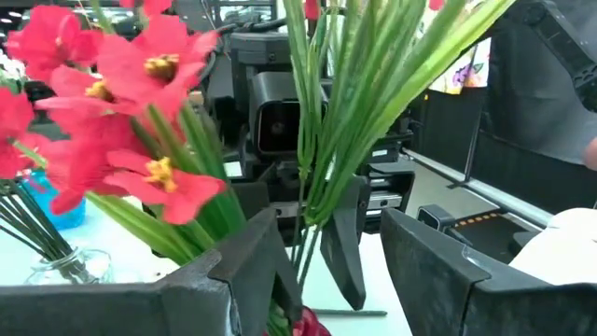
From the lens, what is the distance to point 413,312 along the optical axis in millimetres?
82

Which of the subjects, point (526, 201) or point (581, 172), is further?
point (526, 201)

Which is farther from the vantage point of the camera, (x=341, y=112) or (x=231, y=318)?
(x=341, y=112)

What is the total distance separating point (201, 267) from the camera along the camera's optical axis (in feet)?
0.214

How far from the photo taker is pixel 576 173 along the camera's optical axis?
6.323 feet

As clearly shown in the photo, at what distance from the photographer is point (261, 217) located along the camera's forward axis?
3.84 inches

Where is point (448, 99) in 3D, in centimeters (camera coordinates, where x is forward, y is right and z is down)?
(285.1, 139.3, -68.3)

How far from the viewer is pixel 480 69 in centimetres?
247.3

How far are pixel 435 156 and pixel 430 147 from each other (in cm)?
11.3

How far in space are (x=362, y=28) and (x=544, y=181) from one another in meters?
2.618

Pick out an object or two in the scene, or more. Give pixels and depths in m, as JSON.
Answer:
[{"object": "stems", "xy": [339, 140], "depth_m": 0.143}]

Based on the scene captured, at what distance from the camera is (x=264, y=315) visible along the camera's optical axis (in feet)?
0.284

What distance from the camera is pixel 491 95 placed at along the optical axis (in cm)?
239.4

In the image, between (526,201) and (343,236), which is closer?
(343,236)

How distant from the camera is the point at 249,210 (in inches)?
7.50

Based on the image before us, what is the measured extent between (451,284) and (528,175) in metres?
2.706

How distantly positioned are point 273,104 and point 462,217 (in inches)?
94.92

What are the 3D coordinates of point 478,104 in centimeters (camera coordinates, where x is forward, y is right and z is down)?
(253.5, 149.3, -56.9)
